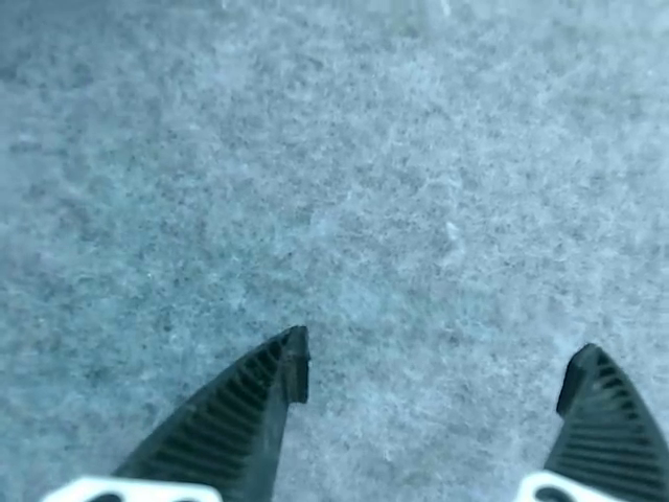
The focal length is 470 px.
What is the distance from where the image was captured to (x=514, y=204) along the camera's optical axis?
0.140 m

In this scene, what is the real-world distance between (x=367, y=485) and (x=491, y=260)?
71mm

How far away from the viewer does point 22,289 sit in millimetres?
122

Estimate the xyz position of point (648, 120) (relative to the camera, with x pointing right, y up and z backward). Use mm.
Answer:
(95, 41, -149)

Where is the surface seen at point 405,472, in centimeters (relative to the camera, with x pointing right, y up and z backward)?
(1.6, -6.0, -12.9)

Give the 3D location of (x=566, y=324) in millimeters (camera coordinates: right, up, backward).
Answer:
(65, -21, -139)

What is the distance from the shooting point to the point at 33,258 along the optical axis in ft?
0.402

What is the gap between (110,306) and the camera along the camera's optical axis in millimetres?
124

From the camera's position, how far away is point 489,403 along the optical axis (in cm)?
13.4

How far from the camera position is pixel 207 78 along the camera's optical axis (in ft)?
0.434

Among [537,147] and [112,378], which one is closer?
[112,378]

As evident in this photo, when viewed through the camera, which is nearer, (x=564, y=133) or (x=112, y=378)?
(x=112, y=378)

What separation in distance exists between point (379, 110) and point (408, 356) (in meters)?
0.071

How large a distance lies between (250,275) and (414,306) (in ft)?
0.153

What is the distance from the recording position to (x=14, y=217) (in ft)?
0.404

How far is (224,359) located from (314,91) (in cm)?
7.9

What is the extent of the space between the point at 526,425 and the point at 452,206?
0.066m

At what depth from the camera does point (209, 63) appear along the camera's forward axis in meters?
0.133

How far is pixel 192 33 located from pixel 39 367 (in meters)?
0.098

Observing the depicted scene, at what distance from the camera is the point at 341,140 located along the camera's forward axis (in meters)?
0.135
